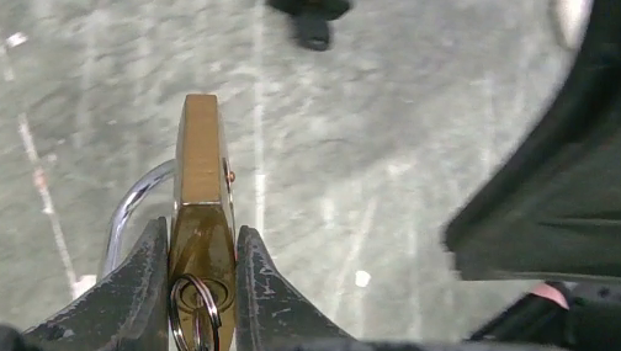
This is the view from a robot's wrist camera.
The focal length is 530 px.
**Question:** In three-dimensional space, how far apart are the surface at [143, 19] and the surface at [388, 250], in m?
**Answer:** Approx. 0.215 m.

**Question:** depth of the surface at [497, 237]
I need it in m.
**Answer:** Approx. 0.211 m.

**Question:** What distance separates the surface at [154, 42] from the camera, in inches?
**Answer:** Approx. 11.3 in.

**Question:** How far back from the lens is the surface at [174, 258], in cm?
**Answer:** Approx. 11.4 cm.

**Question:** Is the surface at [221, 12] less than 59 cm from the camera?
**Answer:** Yes.

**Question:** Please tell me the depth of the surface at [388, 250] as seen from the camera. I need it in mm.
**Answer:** Approx. 367 mm.

